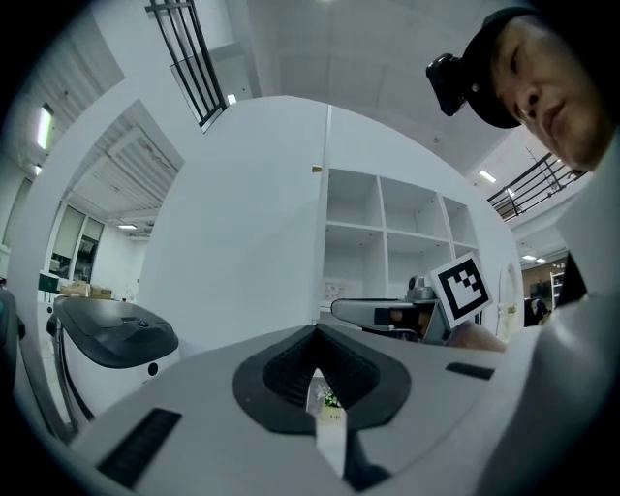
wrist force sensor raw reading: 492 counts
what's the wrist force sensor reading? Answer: The wrist force sensor reads 492 counts.
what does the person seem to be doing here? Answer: A person wearing a head-mounted camera seems to be working with handheld gripper gear, but the exact task isn't clear.
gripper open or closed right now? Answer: I can't tell for sure, since the dark fingertips come close together at the far end but there's a gap between them nearer the camera.
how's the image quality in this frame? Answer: Strong fisheye distortion, dark corners, a bit soft.
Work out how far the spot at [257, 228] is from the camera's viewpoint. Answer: The distance from the camera to the spot at [257, 228] is 82 centimeters.
